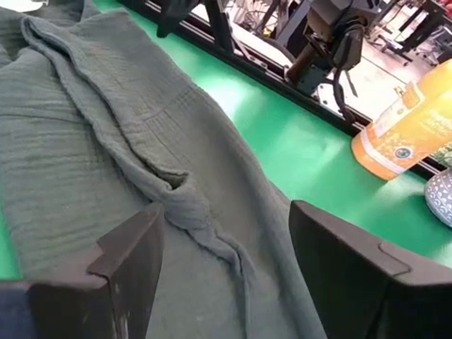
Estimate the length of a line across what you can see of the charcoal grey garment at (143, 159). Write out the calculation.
Physical size ~ 19.8 cm
Edge pixels: (5, 216), (232, 123)
Size in the image = sqrt((232 - 5)**2 + (216 - 123)**2) = 245 px
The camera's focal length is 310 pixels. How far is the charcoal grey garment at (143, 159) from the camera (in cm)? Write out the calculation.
Distance from the camera = focal length * physical size / size in the image = 310 * 19.8 / 245 = 25.1 cm
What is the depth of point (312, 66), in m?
0.46
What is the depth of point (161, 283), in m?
0.20
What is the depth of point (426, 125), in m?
0.39
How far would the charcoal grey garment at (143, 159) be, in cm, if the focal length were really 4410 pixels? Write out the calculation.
Distance from the camera = focal length * physical size / size in the image = 4410 * 19.8 / 245 = 356.4 cm
